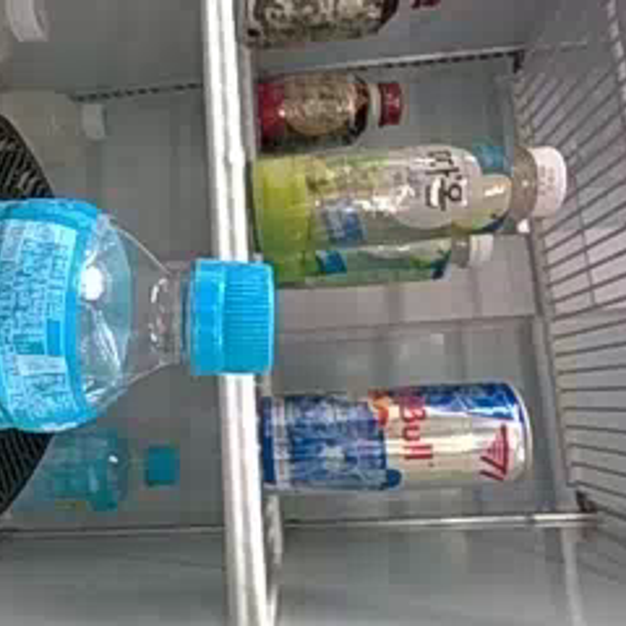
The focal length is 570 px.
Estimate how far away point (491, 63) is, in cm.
59.4
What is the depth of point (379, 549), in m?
0.45
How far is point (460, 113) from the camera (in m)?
0.60
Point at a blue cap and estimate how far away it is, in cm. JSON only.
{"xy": [230, 285], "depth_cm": 15.3}
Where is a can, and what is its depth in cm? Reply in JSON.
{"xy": [434, 436], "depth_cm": 27.4}
